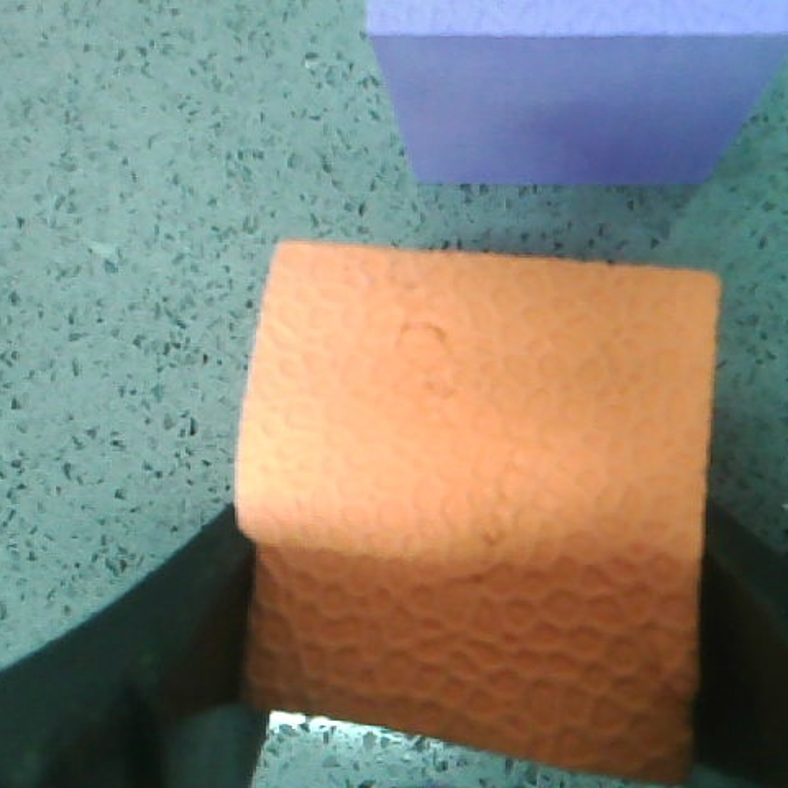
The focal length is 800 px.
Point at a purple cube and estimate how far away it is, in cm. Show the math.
Location: (516, 91)
Edge pixels: (391, 91), (760, 91)
Apparent size = 760 - 391 = 369 px
Real size ≈ 5.9 cm
Depth = focal length × real size / apparent size = 800 × 5.9 / 369 = 12.8 cm
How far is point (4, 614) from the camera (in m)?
0.167
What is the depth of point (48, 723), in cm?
6.2
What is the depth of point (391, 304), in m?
0.099
